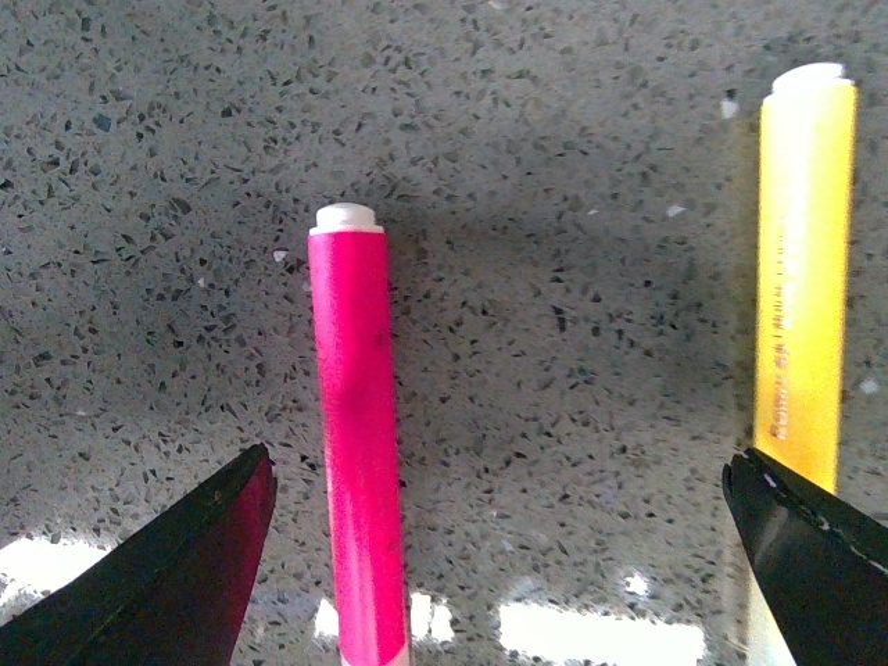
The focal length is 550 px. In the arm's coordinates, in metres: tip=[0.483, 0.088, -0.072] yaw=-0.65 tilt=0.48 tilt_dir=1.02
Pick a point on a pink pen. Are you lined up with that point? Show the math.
Pink pen: pixel (347, 242)
Going straight down, the gripper lands at: (484, 434)
Error right in the picture ~ -0.028 m
Error up in the picture ~ 0.040 m
Picture right, in the arm's axes = (cos(yaw), sin(yaw)) = (cos(-0.65), sin(-0.65)) = (0.796, -0.605)
Picture up, in the arm's axes = (-sin(yaw), cos(yaw)) = (0.605, 0.796)
Move = error right * picture right + error up * picture up = -0.028 * (0.796, -0.605) + 0.040 * (0.605, 0.796) = (0.002, 0.049) m
Target = tip + move = (0.483, 0.088) + (0.002, 0.049) = (0.485, 0.137) m
Distance to move = sqrt(0.002**2 + 0.049**2) = 0.049 m
Lined up (within 0.02 m)? 0.049 >= 0.02, so no
